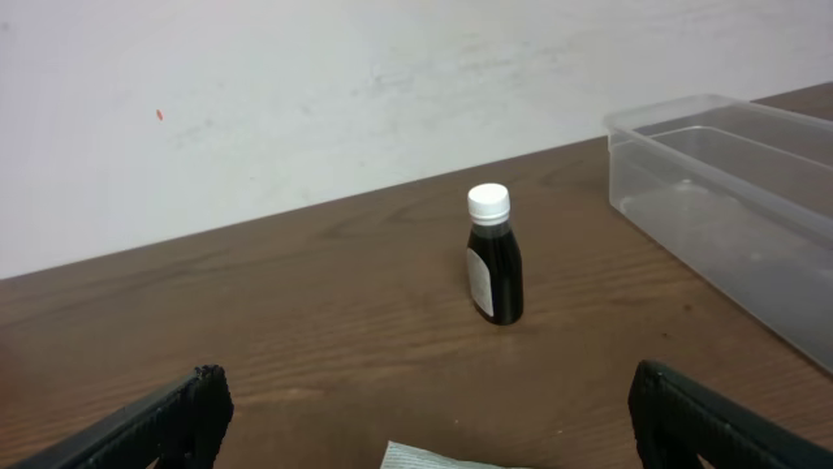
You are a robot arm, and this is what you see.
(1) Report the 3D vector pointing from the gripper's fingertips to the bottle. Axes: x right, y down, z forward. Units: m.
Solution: (0.055, -0.020, 0.218)
